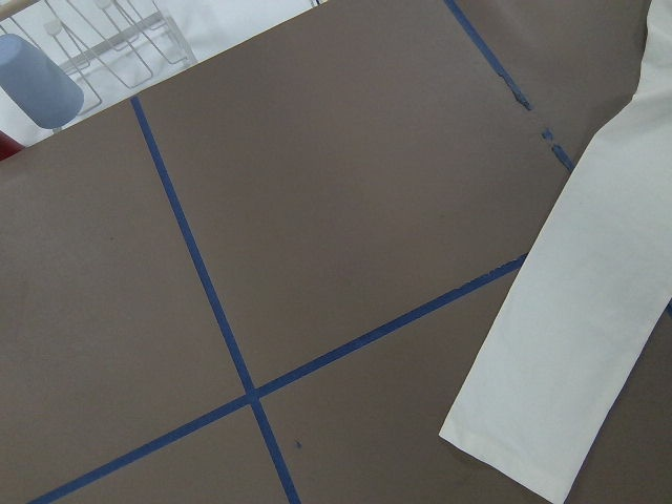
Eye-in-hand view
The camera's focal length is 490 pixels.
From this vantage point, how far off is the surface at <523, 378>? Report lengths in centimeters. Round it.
Roughly 47 centimeters.
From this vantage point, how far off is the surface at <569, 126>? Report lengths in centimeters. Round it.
Roughly 53 centimeters.
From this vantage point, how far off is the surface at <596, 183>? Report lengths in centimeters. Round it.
Roughly 51 centimeters.
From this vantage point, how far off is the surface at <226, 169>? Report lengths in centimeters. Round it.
Roughly 57 centimeters.
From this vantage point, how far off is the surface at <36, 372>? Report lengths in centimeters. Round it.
Roughly 53 centimeters.
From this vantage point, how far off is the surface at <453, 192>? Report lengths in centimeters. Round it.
Roughly 53 centimeters.
